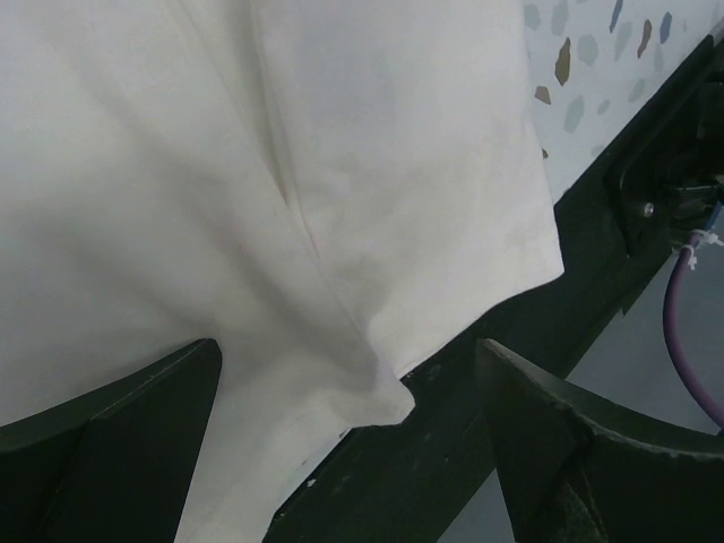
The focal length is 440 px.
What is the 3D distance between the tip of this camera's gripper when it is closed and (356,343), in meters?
0.022

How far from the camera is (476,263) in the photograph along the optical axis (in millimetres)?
206

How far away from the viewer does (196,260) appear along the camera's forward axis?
0.450ft

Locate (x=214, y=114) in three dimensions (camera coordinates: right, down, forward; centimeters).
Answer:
(-4.5, -4.7, 12.7)

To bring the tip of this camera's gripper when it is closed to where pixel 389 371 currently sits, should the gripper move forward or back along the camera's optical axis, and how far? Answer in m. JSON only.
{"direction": "forward", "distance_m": 0.035}

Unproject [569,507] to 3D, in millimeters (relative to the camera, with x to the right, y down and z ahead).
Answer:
(37, 43, 81)

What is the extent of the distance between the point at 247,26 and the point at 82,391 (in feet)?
0.388

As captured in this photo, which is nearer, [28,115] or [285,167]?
[28,115]

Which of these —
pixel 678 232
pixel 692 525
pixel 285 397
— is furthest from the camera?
pixel 678 232

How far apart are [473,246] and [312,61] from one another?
0.348ft

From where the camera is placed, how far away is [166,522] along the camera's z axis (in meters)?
0.109

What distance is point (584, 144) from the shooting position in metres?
0.240

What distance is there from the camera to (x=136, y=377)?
104mm

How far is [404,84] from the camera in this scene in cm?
16.0

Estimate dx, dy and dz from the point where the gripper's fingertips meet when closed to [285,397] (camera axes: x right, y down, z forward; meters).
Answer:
(-0.024, 0.023, 0.021)

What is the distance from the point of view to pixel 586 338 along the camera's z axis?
0.951 ft

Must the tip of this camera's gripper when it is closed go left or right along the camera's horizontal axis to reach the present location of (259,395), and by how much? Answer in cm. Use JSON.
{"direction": "left", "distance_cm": 3.2}

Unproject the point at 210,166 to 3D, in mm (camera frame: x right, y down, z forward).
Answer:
(-47, -32, 130)

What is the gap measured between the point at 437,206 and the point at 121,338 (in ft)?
0.411

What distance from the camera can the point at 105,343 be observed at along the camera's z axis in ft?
0.426

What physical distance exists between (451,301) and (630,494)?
0.467ft

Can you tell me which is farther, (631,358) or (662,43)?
(631,358)

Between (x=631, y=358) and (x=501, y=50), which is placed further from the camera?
(x=631, y=358)

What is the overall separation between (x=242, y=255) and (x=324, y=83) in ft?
0.204

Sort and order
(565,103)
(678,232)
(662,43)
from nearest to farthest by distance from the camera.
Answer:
(565,103) → (662,43) → (678,232)

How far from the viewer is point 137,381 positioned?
4.01 inches
